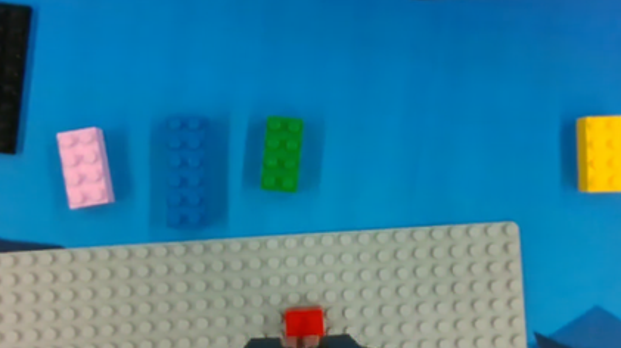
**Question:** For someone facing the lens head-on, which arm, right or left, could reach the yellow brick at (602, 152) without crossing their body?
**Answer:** Left

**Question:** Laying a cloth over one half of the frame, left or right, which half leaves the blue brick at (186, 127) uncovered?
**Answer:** Right

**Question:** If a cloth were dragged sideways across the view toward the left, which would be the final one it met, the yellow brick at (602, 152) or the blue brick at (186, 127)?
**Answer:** The blue brick

